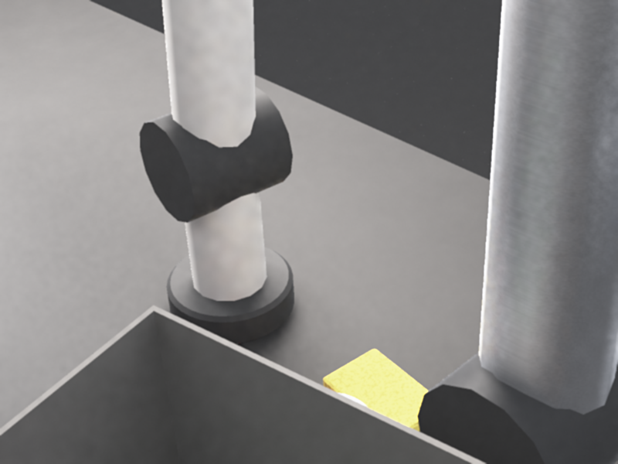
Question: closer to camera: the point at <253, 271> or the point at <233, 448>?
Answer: The point at <233, 448>

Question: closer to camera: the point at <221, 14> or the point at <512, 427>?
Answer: The point at <512, 427>

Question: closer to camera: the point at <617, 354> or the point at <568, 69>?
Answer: The point at <568, 69>

